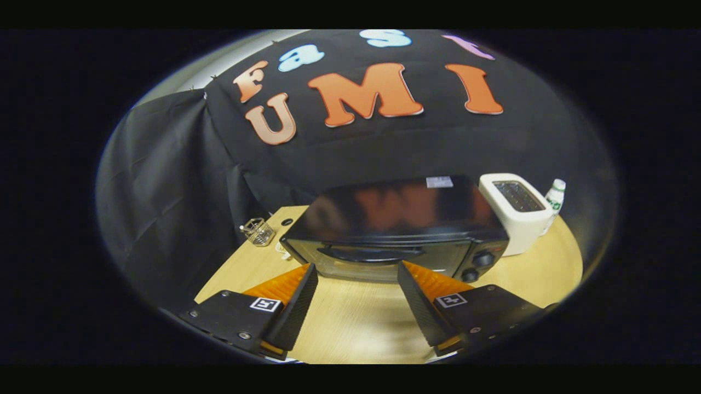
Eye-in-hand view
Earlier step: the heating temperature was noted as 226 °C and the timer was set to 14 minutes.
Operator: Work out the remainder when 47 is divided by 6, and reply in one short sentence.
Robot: The remainder when 47 is divided by 6 is 5.
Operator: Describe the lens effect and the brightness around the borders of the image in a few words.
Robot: Fisheye distortion with dark borders
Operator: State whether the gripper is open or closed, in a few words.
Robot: The gripper is open
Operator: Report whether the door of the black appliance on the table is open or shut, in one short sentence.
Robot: The door of the black appliance is shut.
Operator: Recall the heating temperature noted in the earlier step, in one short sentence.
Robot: The heating temperature noted was 226 °C.
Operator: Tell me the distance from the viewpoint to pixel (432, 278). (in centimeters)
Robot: roughly 10.9cm
